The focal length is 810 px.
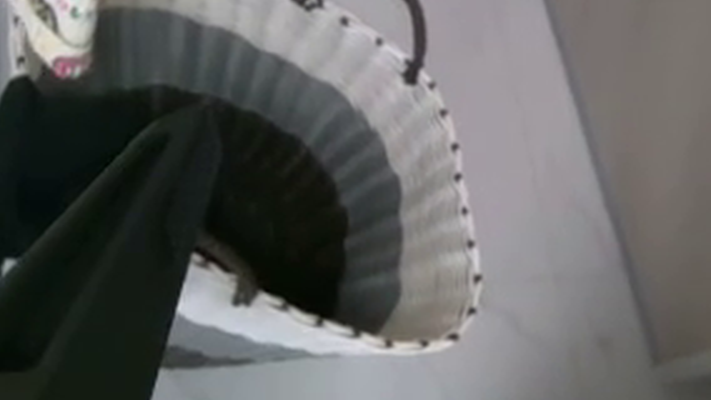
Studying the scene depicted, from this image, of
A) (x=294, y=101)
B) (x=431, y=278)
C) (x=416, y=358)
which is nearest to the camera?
(x=431, y=278)

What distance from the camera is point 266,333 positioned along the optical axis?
0.787 m

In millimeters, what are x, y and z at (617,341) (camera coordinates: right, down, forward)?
(439, 237, 1336)

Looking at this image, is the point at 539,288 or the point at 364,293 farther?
the point at 539,288

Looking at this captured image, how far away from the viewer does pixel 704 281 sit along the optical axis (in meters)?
1.234

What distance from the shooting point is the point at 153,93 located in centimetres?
101.4

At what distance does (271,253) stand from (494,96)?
20.14 inches

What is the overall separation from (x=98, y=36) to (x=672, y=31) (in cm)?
85.5

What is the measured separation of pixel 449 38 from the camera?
1392 mm

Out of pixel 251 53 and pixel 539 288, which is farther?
pixel 539 288

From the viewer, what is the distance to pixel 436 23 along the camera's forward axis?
4.571ft

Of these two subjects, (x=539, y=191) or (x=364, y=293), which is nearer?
(x=364, y=293)

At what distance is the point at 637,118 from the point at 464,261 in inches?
26.64

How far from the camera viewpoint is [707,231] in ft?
4.002

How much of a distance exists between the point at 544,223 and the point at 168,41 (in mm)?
698

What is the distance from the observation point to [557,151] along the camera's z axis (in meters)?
1.398

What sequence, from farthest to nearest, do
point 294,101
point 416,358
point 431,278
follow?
point 416,358
point 294,101
point 431,278

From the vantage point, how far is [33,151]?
63.5cm

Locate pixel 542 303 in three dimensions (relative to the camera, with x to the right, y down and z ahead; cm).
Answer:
(30.4, 16.8, 130.7)

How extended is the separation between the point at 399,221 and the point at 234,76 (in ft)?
0.876

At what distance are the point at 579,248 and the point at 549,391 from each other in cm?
24.6

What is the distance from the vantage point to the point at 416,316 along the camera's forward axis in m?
0.847

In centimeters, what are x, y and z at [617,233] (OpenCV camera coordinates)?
(46.0, 5.9, 139.0)
